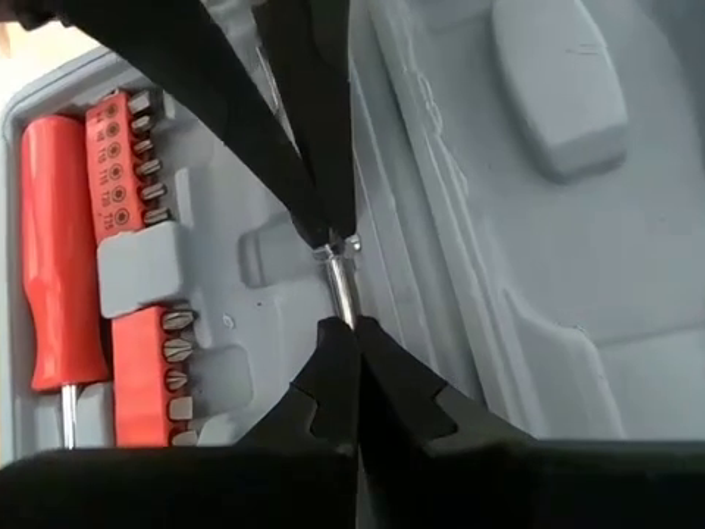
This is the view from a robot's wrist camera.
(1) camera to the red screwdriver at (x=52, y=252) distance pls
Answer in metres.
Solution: 0.133 m
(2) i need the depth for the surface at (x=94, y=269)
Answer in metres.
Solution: 0.139 m
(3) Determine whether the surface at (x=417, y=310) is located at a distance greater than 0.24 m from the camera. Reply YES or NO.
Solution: NO
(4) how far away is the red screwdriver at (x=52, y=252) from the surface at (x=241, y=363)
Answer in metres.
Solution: 0.066 m
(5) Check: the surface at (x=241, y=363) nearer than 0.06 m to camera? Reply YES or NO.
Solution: NO
